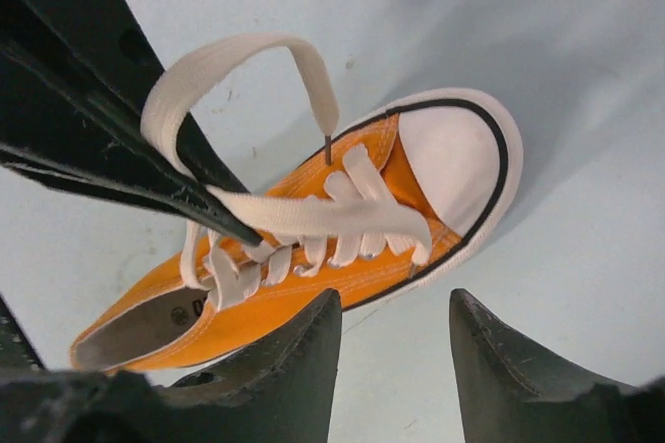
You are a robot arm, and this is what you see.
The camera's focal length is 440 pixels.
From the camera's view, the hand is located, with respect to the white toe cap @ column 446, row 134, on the left.
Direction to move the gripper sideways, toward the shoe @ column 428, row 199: right.
